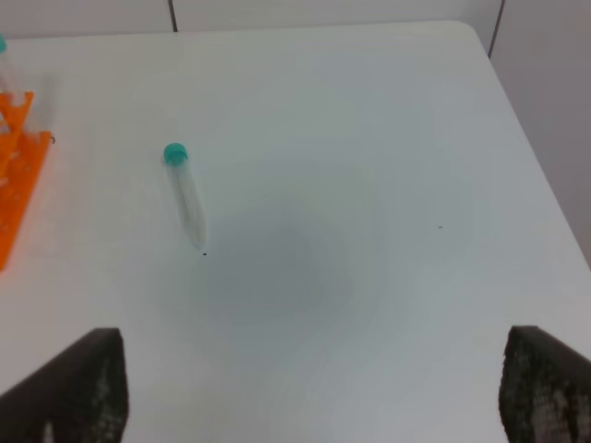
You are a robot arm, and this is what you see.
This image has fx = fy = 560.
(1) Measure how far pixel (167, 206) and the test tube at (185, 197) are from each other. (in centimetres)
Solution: 1.6 cm.
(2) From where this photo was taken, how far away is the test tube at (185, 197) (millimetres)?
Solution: 456 mm.
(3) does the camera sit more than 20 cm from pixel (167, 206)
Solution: Yes.
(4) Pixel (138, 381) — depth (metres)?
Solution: 0.351 m.
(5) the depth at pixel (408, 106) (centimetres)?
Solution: 53.5 cm.
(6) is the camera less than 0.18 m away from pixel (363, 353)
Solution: No.
